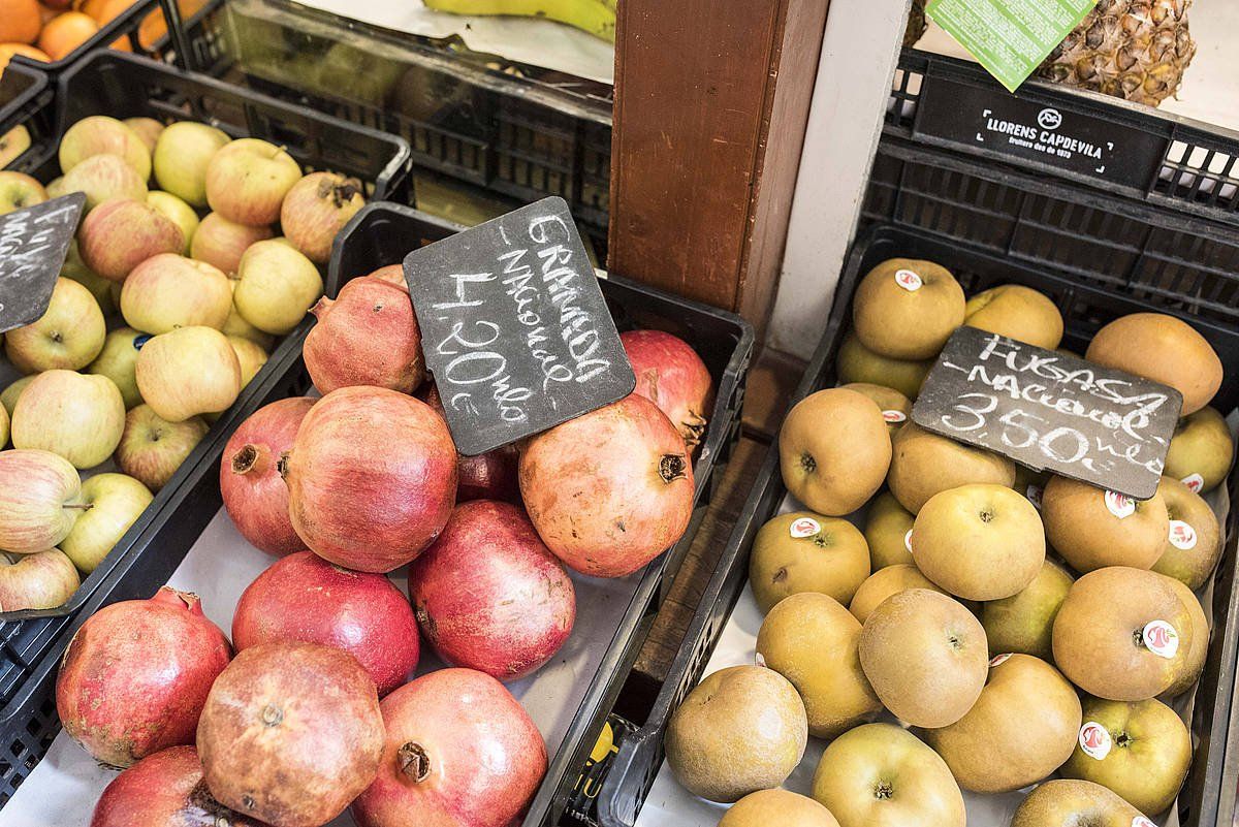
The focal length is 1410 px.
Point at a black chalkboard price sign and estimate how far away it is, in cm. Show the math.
Location: (1051, 411)
Endpoints: (927, 377), (1167, 446)
Span in the image = √((1167 − 927)² + (446 − 377)²) = 250 px
True span ≈ 15.6 cm
Depth = focal length × true span / span in the image = 1410 × 15.6 / 250 = 88.0 cm
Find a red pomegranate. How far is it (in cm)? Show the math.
Location: (332, 615)
Endpoints: (246, 589), (416, 640)
Span in the image = √((416 − 246)² + (640 − 589)²) = 177 px
True span ≈ 9.3 cm
Depth = focal length × true span / span in the image = 1410 × 9.3 / 177 = 74.1 cm
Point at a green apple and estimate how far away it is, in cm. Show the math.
Location: (1133, 752)
Endpoints: (1080, 729), (1185, 774)
Span in the image = √((1185 − 1080)² + (774 − 729)²) = 114 px
True span ≈ 6.3 cm
Depth = focal length × true span / span in the image = 1410 × 6.3 / 114 = 77.9 cm
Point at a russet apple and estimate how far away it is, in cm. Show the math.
Location: (69, 416)
Endpoints: (13, 410), (124, 422)
Span in the image = √((124 − 13)² + (422 − 410)²) = 112 px
True span ≈ 6.7 cm
Depth = focal length × true span / span in the image = 1410 × 6.7 / 112 = 84.3 cm
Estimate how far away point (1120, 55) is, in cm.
90.9
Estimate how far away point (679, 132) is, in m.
0.825
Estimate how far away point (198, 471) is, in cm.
84.9
